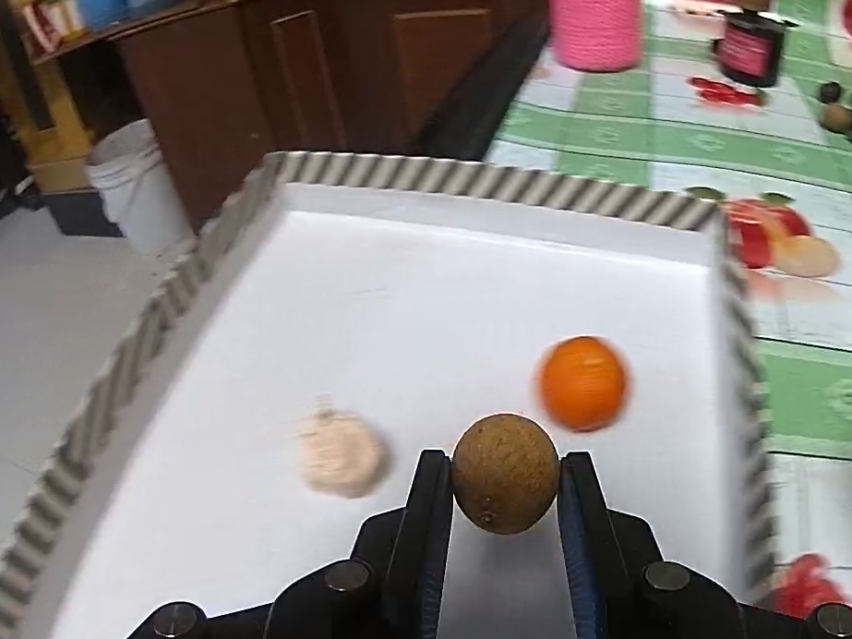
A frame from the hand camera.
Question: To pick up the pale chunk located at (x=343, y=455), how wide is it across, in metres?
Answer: 0.031m

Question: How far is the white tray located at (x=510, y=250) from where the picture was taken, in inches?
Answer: 10.5in

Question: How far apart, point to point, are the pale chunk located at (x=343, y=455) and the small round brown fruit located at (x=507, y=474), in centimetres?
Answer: 8.5cm

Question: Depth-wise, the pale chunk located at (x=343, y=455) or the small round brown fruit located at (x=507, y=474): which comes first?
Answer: The small round brown fruit

